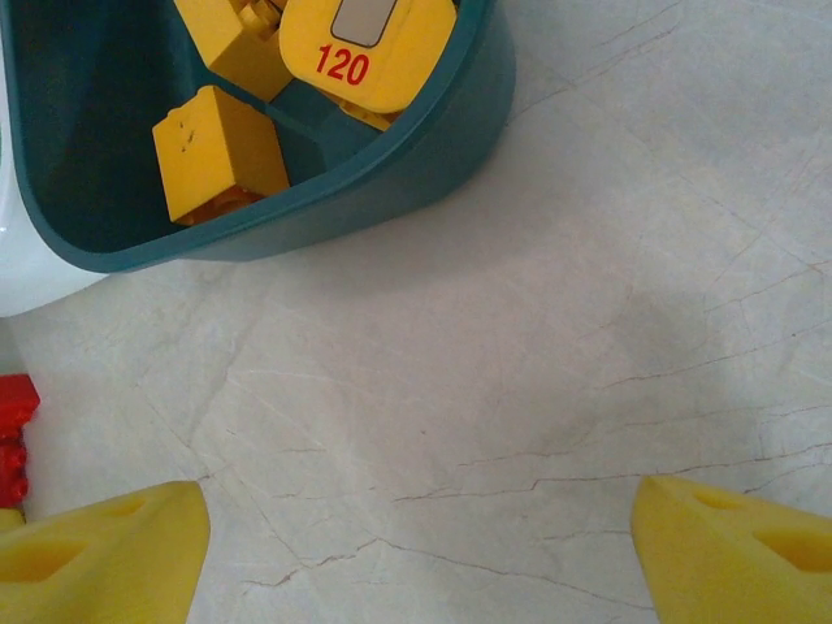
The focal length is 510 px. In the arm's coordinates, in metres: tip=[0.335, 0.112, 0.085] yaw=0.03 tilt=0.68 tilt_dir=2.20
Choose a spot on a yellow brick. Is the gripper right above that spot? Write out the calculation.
Yellow brick: pixel (217, 148)
Spot straight below the gripper: (514, 443)
Gap right in the image ≈ -0.088 m
Gap up in the image ≈ 0.098 m
Image right, in the arm's axes = (cos(yaw), sin(yaw)) = (cos(0.03), sin(0.03)) = (1.000, 0.030)
Image up, in the arm's axes = (-sin(yaw), cos(yaw)) = (-0.030, 1.000)
Move = gap right * image right + gap up * image up = -0.088 * (1.000, 0.030) + 0.098 * (-0.030, 1.000) = (-0.091, 0.095) m
Target = tip + move = (0.335, 0.112) + (-0.091, 0.095) = (0.244, 0.207) m
Distance to move = sqrt((-0.091)^2 + 0.095^2) = 0.132 m
Lined up (within 0.02 m)? 0.132 >= 0.02, so no
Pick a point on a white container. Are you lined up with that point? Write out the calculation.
White container: pixel (35, 278)
Spot straight below the gripper: (514, 443)
Gap right in the image ≈ -0.183 m
Gap up in the image ≈ 0.061 m
Image right, in the arm's axes = (cos(yaw), sin(yaw)) = (cos(0.03), sin(0.03)) = (1.000, 0.030)
Image up, in the arm's axes = (-sin(yaw), cos(yaw)) = (-0.030, 1.000)
Move = gap right * image right + gap up * image up = -0.183 * (1.000, 0.030) + 0.061 * (-0.030, 1.000) = (-0.185, 0.056) m
Target = tip + move = (0.335, 0.112) + (-0.185, 0.056) = (0.150, 0.168) m
Distance to move = sqrt((-0.185)^2 + 0.056^2) = 0.193 m
Lined up (within 0.02 m)? 0.193 >= 0.02, so no
